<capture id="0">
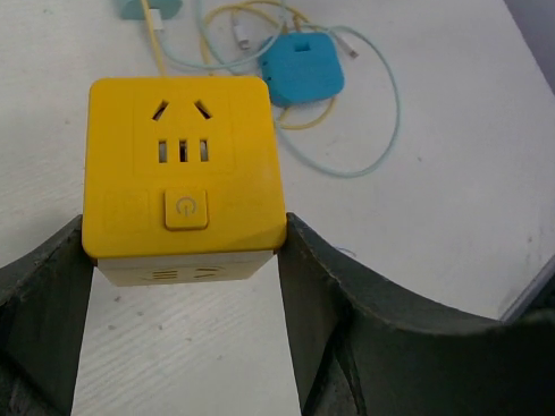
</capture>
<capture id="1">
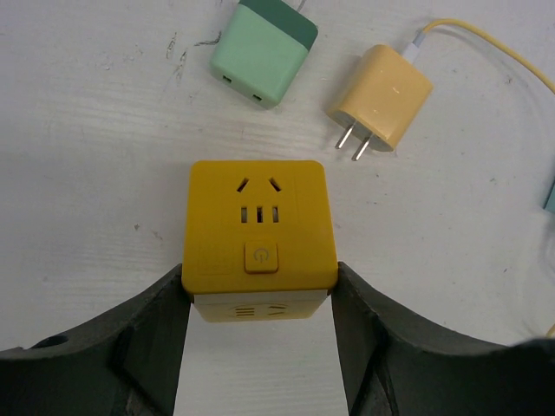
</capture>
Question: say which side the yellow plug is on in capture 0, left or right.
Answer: left

